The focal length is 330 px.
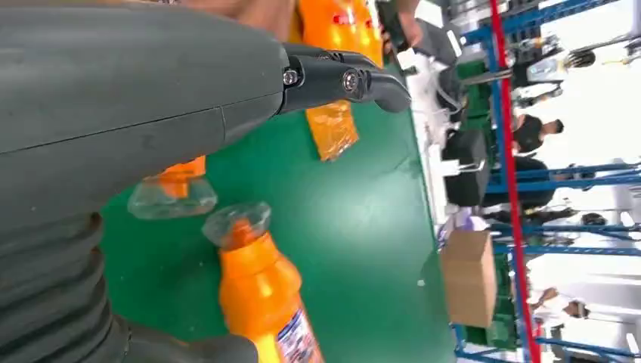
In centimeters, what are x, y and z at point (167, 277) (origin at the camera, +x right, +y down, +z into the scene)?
(-14.6, 8.6, 29.6)

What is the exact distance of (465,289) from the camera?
962 millimetres

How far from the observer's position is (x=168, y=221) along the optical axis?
0.30 meters

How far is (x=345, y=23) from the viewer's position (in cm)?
45.5

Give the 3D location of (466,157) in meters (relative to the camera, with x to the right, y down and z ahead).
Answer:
(0.451, -0.083, 1.039)

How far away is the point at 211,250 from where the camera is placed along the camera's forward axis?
0.34 meters

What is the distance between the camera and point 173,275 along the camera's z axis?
0.985 ft

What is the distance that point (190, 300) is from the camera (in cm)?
31.2

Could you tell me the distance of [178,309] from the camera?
0.986ft

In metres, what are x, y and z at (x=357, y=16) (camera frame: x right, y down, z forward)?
(0.046, -0.250, 0.481)

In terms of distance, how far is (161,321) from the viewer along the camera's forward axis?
0.29m

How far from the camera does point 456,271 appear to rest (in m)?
0.96
